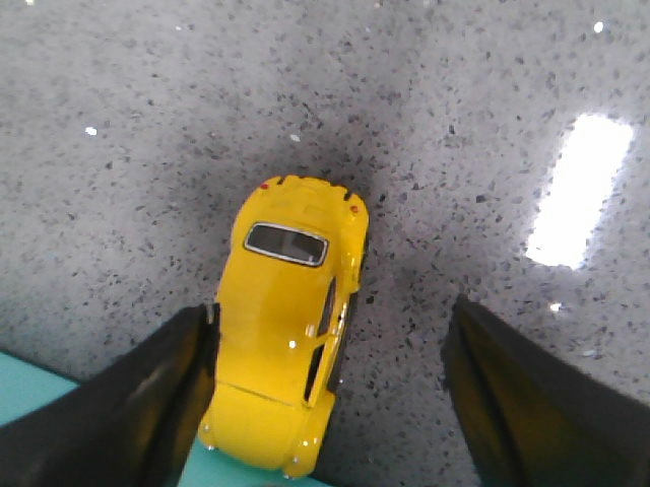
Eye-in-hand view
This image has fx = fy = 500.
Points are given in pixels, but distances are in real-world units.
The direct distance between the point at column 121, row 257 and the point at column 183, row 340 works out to 13 centimeters.
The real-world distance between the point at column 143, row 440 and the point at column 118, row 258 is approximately 14 centimeters.
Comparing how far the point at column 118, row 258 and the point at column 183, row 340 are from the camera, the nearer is the point at column 183, row 340.
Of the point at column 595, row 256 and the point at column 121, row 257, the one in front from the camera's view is the point at column 595, row 256.
